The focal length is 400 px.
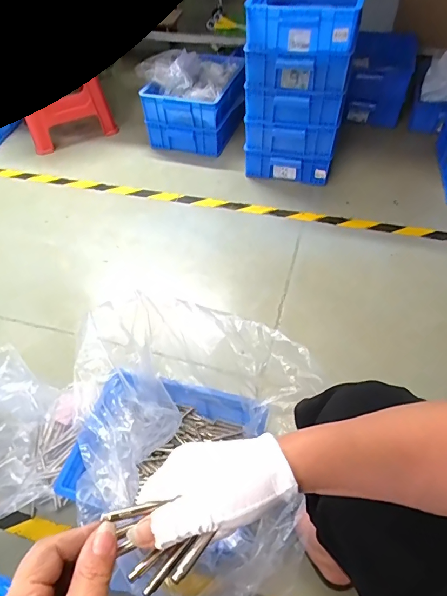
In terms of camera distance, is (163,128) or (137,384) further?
(163,128)

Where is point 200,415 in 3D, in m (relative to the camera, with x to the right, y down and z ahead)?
(-0.050, 0.252, 0.846)

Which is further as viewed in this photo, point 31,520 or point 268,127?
point 268,127

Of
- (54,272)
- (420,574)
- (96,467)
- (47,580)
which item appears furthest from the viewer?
(54,272)

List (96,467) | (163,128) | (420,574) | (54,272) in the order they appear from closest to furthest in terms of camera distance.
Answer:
(420,574) → (96,467) → (54,272) → (163,128)

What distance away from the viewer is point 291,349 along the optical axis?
0.712 metres

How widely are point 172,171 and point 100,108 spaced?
0.402 m

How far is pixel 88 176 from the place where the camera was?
1.578 m

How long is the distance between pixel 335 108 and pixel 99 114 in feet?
3.071

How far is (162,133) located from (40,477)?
121.6cm

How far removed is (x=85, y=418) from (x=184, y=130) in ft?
3.904

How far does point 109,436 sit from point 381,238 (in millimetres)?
996

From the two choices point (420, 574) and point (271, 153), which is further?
point (271, 153)

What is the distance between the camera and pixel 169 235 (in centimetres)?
124.0

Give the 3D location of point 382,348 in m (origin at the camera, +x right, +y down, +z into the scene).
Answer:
(0.427, 0.136, 1.071)

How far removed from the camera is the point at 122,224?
128.4cm

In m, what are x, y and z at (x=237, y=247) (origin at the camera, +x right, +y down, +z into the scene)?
(0.042, -0.149, 1.206)

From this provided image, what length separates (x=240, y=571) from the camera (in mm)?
655

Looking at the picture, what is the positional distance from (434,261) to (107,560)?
3.936 feet

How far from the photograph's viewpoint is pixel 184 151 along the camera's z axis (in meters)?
1.531

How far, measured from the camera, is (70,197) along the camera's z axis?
1.372 meters

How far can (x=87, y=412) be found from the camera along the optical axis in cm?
56.2

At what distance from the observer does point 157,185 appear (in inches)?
60.01
